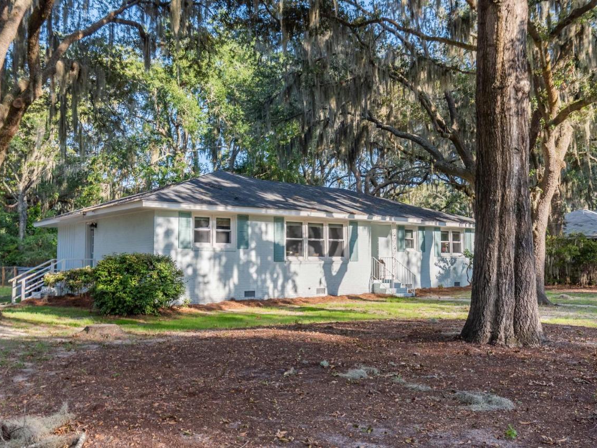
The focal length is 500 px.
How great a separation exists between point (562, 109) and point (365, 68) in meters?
5.04

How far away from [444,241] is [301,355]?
15.5 metres

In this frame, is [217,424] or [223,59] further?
[223,59]

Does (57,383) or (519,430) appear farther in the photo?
(57,383)

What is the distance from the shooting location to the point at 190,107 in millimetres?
23623

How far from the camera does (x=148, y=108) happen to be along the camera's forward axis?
981 inches

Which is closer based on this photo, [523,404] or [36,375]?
[523,404]

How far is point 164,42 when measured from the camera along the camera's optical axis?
40.7 ft

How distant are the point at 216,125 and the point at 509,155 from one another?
21804mm

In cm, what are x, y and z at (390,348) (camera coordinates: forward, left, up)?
(648, -121, -163)

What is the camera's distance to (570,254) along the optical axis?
20176 millimetres

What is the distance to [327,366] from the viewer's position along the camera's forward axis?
5.53 metres

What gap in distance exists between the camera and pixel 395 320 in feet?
32.7

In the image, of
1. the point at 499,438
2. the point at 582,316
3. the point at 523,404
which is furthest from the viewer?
the point at 582,316

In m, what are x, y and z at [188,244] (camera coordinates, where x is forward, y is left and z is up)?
(13.53, 2.98, -0.55)

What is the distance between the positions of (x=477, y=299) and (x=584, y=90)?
8338 millimetres

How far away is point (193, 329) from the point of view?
9671 mm

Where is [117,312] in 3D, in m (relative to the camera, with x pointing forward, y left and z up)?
(11.47, 4.15, -2.03)

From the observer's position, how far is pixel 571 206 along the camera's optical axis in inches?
1300

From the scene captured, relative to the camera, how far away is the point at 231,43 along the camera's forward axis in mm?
21622

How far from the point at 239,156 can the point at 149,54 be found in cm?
1621

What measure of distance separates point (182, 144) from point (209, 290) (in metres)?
14.3

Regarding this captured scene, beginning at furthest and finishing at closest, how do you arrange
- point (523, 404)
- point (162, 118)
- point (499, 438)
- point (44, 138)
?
point (162, 118) > point (44, 138) > point (523, 404) > point (499, 438)
